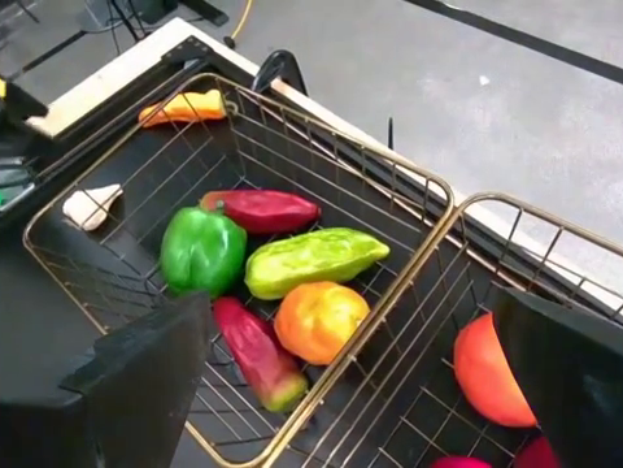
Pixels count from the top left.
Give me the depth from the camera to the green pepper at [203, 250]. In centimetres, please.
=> Approximately 37.4 centimetres.
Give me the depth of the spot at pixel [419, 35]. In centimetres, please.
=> Approximately 182.7 centimetres.
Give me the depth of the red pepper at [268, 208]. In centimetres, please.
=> Approximately 42.6 centimetres.
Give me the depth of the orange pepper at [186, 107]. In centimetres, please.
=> Approximately 54.0 centimetres.
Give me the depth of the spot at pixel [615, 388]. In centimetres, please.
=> Approximately 6.8 centimetres.
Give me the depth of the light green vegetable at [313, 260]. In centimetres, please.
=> Approximately 36.3 centimetres.
